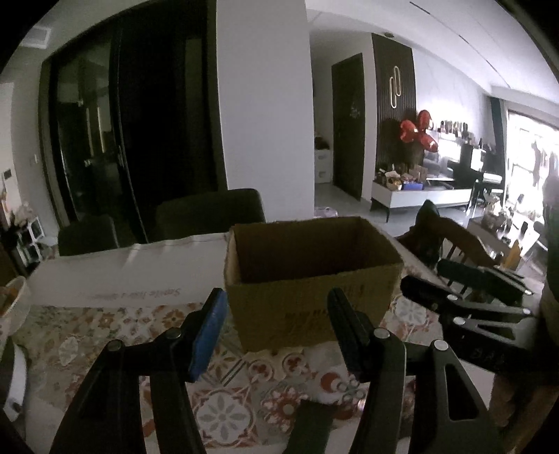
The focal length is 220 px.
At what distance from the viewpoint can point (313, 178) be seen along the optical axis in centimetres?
145.1

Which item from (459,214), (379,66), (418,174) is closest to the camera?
(379,66)

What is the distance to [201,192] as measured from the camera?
1.474m

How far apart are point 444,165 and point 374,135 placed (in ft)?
4.666

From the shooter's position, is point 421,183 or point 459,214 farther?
point 459,214

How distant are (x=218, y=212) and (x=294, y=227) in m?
0.392

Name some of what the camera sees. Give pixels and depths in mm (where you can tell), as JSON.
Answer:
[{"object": "bowl", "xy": [11, 300]}, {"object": "white sheet", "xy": [140, 297], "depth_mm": 412}, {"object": "cardboard box", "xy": [307, 276]}, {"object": "tabletop", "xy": [115, 276], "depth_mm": 474}]

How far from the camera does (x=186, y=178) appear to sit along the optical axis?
1411 millimetres

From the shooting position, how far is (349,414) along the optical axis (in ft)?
0.662

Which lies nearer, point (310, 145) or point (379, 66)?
point (310, 145)

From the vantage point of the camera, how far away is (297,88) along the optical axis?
112.2 centimetres

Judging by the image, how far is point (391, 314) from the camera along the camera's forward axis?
1.133ft

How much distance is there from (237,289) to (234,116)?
1218 mm

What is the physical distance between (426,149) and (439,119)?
813 mm

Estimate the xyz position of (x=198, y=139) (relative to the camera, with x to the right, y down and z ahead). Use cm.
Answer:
(-53.3, -66.9, 128.2)

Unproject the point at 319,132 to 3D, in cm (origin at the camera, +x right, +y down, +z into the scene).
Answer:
(78.6, -194.4, 357.1)

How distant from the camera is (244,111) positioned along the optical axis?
1133 millimetres

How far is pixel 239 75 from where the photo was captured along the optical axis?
3.307ft
